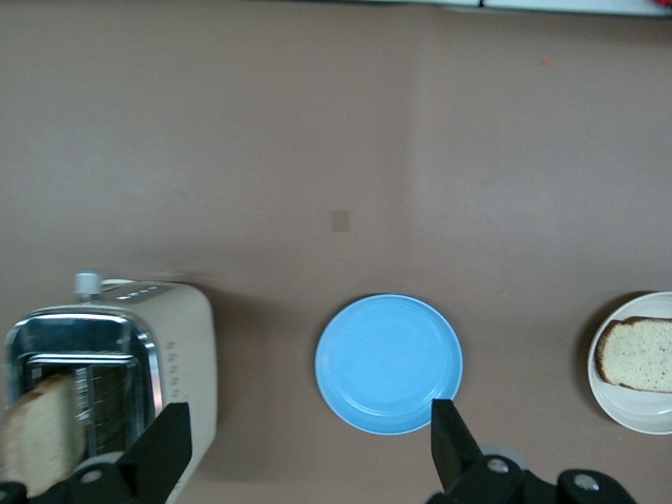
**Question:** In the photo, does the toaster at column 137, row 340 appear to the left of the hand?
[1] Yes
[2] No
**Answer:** [1] Yes

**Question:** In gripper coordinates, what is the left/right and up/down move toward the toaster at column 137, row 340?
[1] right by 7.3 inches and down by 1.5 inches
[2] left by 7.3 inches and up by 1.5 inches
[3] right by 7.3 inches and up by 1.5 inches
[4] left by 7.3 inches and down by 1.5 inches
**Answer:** [4] left by 7.3 inches and down by 1.5 inches

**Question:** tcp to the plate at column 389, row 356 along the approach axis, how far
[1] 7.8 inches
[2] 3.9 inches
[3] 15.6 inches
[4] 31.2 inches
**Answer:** [3] 15.6 inches

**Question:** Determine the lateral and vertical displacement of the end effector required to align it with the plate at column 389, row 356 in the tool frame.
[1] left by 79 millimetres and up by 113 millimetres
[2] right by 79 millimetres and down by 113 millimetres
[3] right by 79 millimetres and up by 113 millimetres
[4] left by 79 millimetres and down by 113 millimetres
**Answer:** [2] right by 79 millimetres and down by 113 millimetres

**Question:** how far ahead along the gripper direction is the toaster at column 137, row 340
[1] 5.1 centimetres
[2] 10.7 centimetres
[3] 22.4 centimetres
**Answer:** [3] 22.4 centimetres

